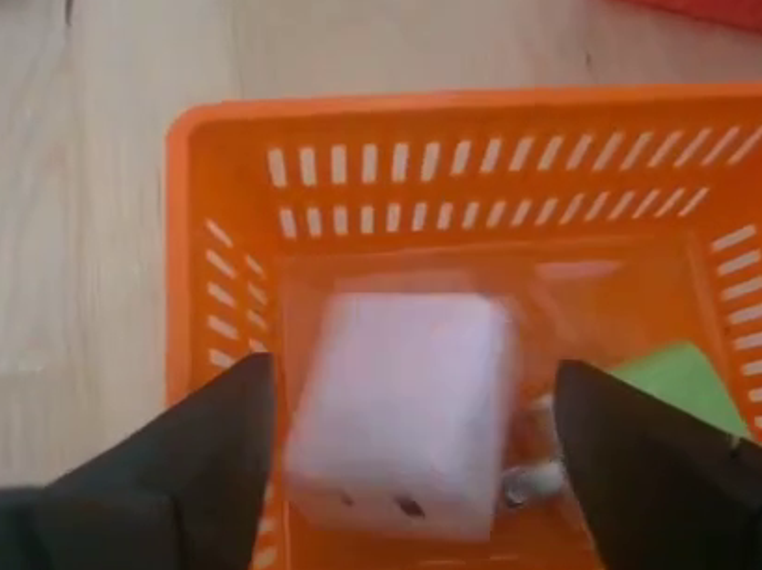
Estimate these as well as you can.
Relative to the gripper, the orange basket at pixel 522,116 is on the right.
Depth-wise, along the approach, the orange basket at pixel 522,116 lies in front of the fingers by 1.5 inches.
Ignoring sideways offset, the tiny green cube at pixel 675,384 is ahead of the fingertips along the approach axis by 1.0 inches.
The along-axis distance from the fingertips to the pinkish-white cube at pixel 399,412 works out to 0.4 inches.
For alignment with the tiny green cube at pixel 675,384, the direction of travel is right.
